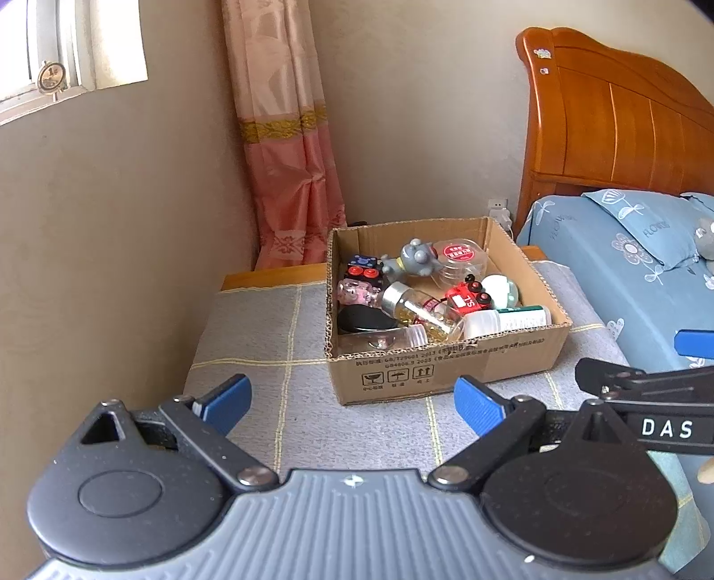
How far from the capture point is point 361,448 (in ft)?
0.982

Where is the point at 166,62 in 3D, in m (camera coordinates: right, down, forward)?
(-0.318, -0.404, 0.390)

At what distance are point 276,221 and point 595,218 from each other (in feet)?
3.253

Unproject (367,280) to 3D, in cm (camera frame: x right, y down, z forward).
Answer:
(1.8, -2.5, 43.7)

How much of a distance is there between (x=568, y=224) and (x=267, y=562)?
3.447ft

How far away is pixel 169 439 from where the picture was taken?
8.3 centimetres

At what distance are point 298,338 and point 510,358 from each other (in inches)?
9.96

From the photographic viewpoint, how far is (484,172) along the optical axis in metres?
1.137

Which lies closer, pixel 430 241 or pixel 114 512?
pixel 114 512

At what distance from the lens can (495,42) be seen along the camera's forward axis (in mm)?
811

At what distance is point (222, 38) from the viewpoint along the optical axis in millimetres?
593

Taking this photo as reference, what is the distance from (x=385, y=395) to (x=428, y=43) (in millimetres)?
1093

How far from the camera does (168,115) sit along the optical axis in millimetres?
432

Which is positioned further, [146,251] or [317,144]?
[317,144]

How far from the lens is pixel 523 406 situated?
0.090 meters

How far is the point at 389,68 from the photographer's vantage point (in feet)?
2.951

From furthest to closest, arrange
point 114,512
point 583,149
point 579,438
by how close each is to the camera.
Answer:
point 583,149
point 579,438
point 114,512

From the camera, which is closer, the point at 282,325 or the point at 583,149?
the point at 282,325

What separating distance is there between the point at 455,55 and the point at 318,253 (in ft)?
2.709

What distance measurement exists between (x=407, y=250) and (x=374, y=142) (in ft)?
2.634

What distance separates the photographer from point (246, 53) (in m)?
0.576

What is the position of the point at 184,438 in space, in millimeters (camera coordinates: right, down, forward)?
(-44, 36, 73)

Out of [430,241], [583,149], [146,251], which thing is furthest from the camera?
[583,149]
